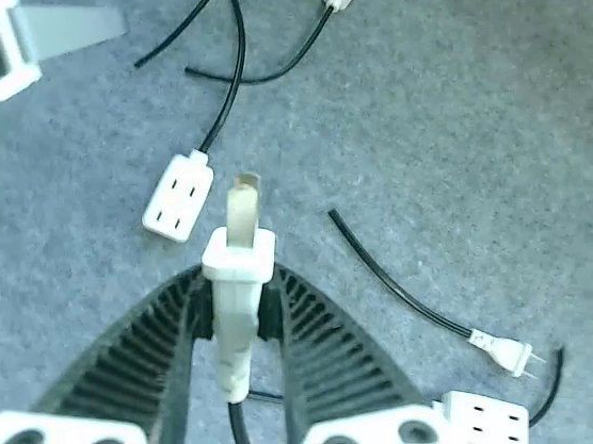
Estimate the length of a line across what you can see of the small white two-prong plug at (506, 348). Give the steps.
Physical size ≈ 1.9 cm
Endpoints: (497, 362), (514, 339)
Size in the image = sqrt((514 - 497)^2 + (362 - 339)^2) = 29 px
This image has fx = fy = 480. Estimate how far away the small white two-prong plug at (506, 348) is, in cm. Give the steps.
Depth = focal length * physical size / size in the image = 480 * 1.9 / 29 = 31.4 cm
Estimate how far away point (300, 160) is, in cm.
33.0
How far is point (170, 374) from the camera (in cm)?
8.8
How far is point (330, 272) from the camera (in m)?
0.321
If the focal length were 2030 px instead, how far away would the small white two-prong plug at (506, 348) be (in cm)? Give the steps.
Depth = focal length * physical size / size in the image = 2030 * 1.9 / 29 = 133.0 cm
